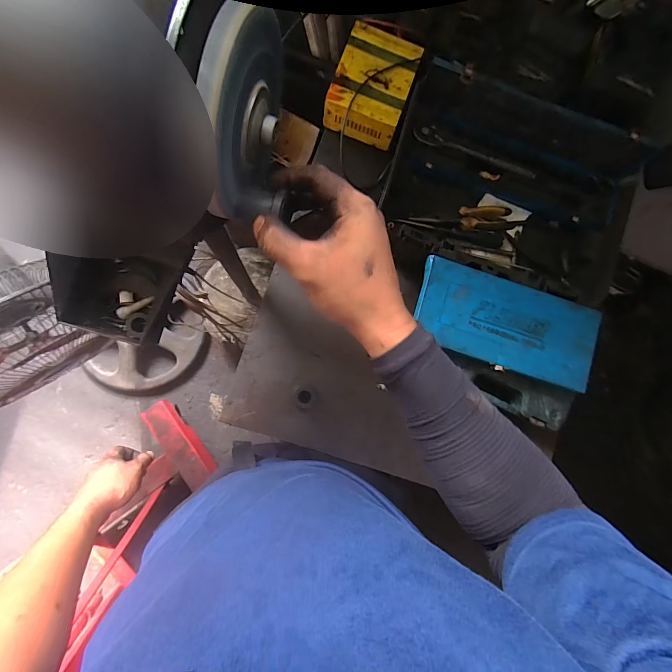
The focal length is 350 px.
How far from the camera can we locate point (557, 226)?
0.71 m

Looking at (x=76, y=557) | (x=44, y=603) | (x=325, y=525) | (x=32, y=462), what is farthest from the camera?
(x=32, y=462)

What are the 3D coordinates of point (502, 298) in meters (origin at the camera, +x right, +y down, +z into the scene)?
(0.290, -0.066, 0.613)

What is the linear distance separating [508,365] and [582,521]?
359 millimetres

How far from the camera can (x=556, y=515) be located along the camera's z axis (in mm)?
277

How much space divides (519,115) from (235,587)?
83.5 cm

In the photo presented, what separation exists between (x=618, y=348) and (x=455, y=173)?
5.314 ft

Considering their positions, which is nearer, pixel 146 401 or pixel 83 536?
pixel 83 536

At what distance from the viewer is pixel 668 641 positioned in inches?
6.86

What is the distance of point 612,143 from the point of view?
62.5 centimetres

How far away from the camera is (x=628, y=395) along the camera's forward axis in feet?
5.74

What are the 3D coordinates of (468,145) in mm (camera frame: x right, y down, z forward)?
(268, -384, 710)

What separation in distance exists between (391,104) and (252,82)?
1.648ft

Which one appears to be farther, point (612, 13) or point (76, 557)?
point (612, 13)

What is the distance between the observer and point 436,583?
0.23 meters

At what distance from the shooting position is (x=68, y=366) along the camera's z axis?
67.1 centimetres

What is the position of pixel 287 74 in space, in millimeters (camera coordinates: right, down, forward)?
(-144, -779, 1048)

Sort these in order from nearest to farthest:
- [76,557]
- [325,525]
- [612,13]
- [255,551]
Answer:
1. [255,551]
2. [325,525]
3. [76,557]
4. [612,13]

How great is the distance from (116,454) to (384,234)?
1.907 ft

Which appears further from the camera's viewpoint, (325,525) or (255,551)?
(325,525)

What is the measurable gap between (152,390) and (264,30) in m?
1.37

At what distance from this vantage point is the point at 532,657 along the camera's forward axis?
0.18 meters

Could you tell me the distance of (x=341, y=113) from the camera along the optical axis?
651mm
